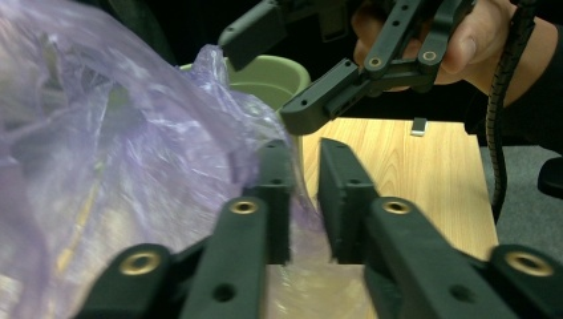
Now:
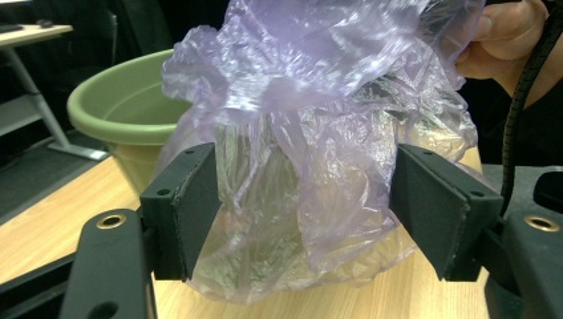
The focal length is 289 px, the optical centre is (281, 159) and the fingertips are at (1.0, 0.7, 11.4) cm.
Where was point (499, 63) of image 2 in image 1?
[469, 66]
